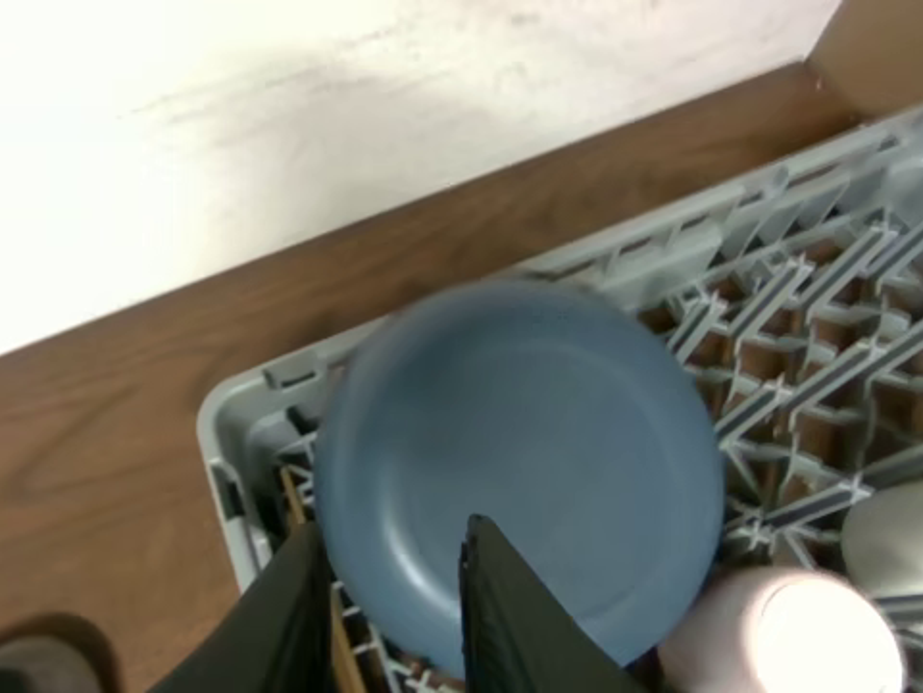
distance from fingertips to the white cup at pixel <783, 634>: 227 mm
